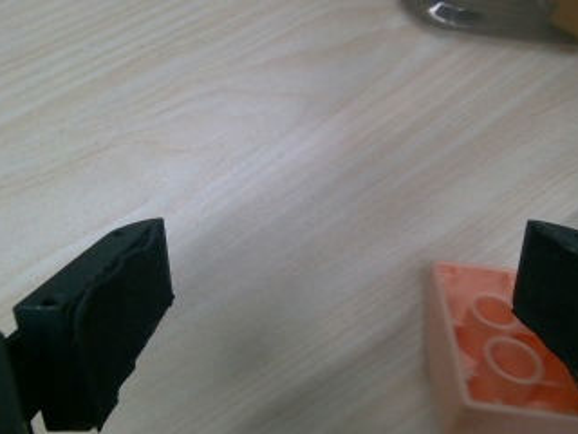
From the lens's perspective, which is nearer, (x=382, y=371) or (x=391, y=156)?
(x=382, y=371)

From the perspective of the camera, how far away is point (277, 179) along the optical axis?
0.14 metres

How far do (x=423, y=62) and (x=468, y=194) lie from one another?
0.190 feet

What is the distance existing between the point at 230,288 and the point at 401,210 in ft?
0.21

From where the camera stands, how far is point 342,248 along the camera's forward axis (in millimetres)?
131

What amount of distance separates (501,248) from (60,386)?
0.413 ft

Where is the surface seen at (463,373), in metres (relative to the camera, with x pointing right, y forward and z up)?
(0.044, 0.097, -0.040)

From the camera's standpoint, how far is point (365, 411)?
0.376 feet

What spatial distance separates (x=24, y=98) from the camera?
0.526 feet

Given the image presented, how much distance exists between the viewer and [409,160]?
0.14m

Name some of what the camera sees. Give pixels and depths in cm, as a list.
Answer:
- upturned salmon brick (504,362): 8.9 cm

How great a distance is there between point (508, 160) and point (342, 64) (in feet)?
0.24

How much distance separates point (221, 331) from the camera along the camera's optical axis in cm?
12.5

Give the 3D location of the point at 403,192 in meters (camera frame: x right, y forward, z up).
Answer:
(0.041, 0.136, 0.009)

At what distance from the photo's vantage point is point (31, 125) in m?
0.16

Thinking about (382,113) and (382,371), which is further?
(382,113)

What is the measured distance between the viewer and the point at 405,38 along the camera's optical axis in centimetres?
15.8

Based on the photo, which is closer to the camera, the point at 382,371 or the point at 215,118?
the point at 382,371
